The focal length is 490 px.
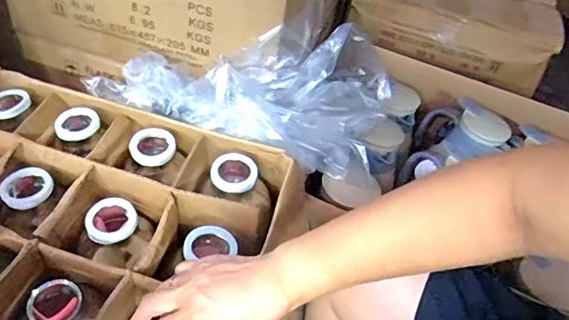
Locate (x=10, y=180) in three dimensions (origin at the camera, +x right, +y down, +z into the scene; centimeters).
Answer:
(-32.2, 2.4, 55.7)

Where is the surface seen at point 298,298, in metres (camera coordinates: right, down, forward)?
(0.010, 0.111, 0.406)

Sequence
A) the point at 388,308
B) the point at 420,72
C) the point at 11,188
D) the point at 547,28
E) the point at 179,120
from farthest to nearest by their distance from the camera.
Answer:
the point at 547,28 → the point at 420,72 → the point at 179,120 → the point at 11,188 → the point at 388,308

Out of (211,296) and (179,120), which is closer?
(211,296)

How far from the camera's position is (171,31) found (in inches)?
26.99

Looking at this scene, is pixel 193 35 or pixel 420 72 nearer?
pixel 193 35

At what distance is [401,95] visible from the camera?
948 mm

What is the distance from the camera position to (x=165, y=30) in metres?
0.687

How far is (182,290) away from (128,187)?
0.212 m

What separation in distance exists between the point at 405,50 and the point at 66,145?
77.3cm

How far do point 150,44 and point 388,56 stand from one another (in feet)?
1.567

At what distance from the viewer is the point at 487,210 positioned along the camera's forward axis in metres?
0.377

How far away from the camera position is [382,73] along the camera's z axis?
2.458ft

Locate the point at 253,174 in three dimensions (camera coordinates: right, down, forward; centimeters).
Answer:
(-3.9, 1.8, 60.8)

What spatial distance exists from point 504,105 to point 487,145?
0.113 meters

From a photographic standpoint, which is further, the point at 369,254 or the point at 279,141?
the point at 279,141

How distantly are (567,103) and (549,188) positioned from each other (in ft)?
6.892

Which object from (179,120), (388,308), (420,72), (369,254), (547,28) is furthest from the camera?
(547,28)

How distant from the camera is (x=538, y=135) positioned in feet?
2.989

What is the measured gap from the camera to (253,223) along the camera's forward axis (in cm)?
59.0

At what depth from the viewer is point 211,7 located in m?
0.642

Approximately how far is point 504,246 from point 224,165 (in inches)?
13.11

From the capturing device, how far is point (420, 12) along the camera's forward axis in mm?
1101
